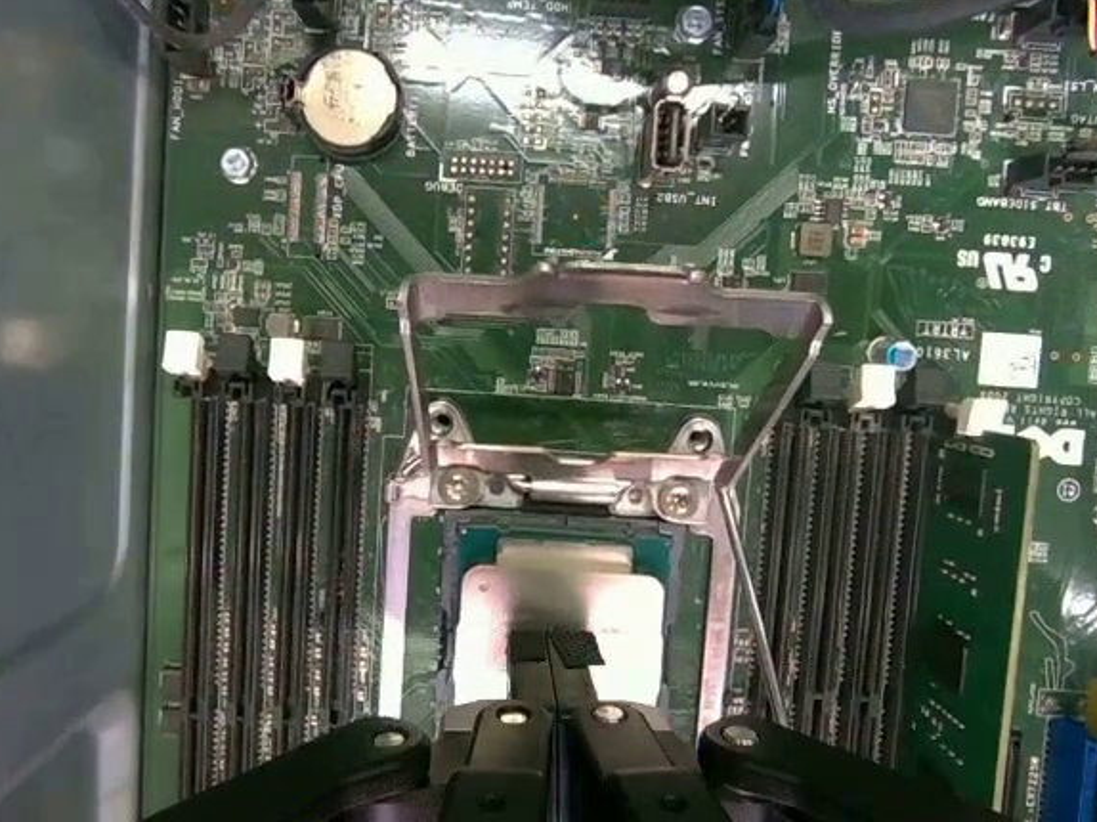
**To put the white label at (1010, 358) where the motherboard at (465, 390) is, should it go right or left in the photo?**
left

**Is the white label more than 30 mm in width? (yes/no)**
no

